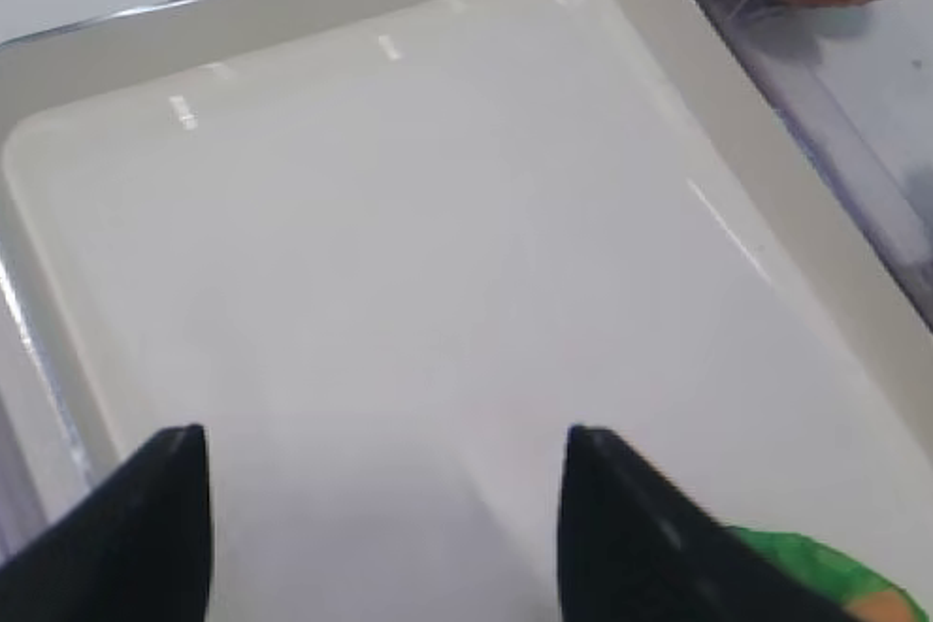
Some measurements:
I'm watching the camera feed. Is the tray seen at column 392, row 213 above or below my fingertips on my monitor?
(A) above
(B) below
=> A
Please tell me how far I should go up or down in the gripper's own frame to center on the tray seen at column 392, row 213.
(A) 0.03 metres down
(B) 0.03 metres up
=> A
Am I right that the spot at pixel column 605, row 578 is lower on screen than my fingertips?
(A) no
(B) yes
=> B
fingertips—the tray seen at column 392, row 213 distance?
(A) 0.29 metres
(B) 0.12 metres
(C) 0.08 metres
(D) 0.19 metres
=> D
